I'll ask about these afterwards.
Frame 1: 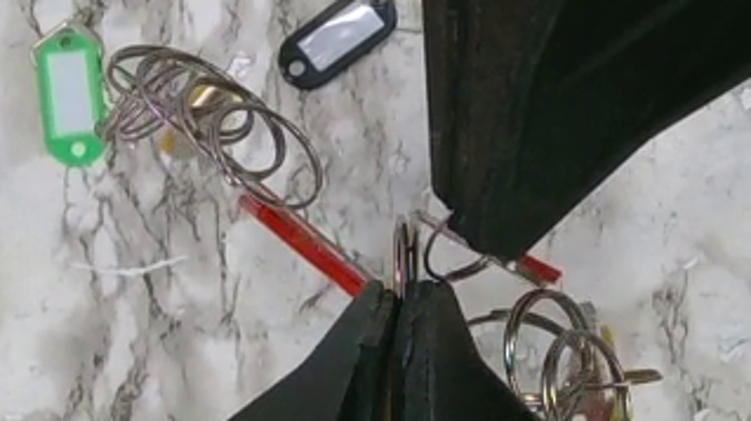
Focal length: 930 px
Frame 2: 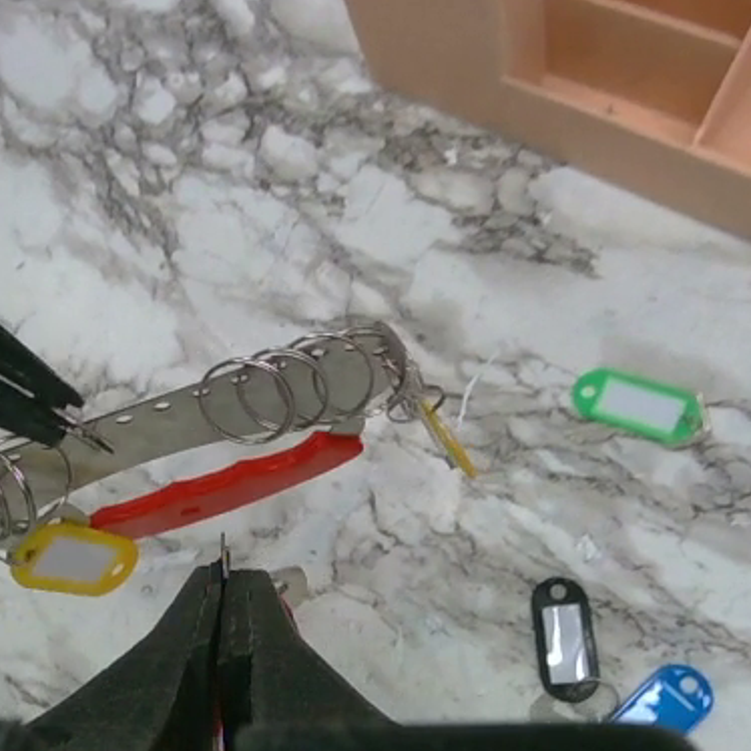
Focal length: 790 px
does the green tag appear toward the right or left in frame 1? left
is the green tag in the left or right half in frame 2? right
